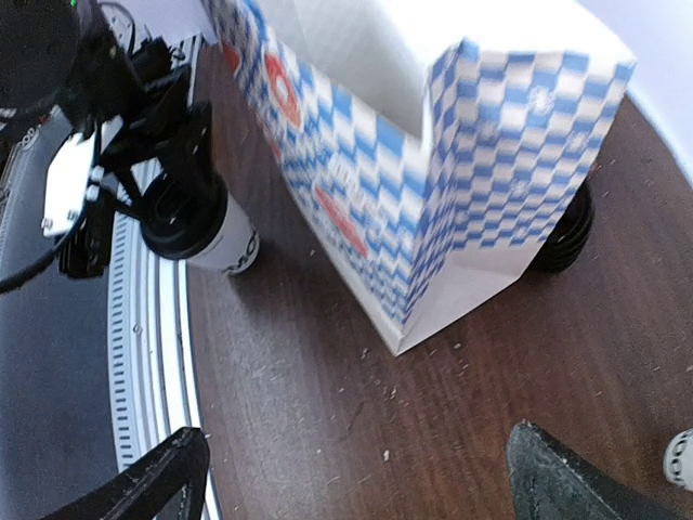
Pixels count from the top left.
**If you measured from the camera, would the spot at (396, 27) or the spot at (665, 246) be closer?**
spot at (396, 27)

**If you measured from the camera, would the spot at (392, 252) or the spot at (650, 245) be closer?**
spot at (392, 252)

**If you measured from the camera, would the spot at (311, 145) or the spot at (96, 457) be closer?**
spot at (311, 145)

**If I'm looking through this camera, how far away is the spot at (220, 385) in centimeters?**
35.3

**Measure how far the spot at (396, 27) and the spot at (96, 457) are from each other. Give it in centimeters.**
57.7

